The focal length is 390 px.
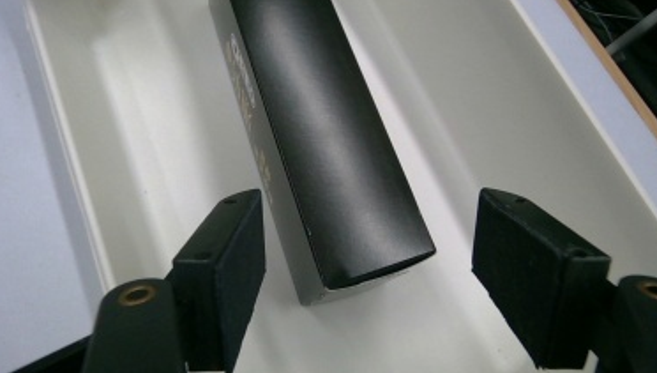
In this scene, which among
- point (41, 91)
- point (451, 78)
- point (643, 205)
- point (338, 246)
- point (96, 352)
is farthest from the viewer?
point (451, 78)

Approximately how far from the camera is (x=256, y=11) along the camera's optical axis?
0.174 metres

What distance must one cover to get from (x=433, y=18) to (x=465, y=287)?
0.161 metres

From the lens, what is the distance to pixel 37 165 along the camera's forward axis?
0.583ft

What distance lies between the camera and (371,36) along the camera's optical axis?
0.265m

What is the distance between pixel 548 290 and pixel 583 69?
340 millimetres

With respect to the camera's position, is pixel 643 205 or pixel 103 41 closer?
pixel 643 205

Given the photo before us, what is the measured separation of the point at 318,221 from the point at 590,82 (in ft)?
1.022

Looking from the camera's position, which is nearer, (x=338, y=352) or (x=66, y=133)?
(x=66, y=133)

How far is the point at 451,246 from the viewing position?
0.222 meters

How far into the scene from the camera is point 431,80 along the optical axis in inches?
9.75

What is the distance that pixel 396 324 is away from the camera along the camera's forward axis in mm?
196

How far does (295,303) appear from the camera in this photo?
0.608 feet

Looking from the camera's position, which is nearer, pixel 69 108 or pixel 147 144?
pixel 69 108

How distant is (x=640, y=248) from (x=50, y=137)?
279mm

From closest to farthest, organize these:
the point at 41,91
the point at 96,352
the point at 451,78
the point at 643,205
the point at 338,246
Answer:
1. the point at 96,352
2. the point at 338,246
3. the point at 643,205
4. the point at 41,91
5. the point at 451,78

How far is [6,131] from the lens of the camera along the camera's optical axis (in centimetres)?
17.9

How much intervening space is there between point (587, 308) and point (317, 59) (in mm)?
141

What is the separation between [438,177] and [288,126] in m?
0.120

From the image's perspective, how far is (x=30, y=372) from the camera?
14.7cm

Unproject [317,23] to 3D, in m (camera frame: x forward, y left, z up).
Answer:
(0.180, 0.005, 0.076)

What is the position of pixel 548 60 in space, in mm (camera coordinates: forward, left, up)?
(185, -107, 61)

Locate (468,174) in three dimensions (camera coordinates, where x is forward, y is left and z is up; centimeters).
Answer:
(24.0, -8.9, 0.8)
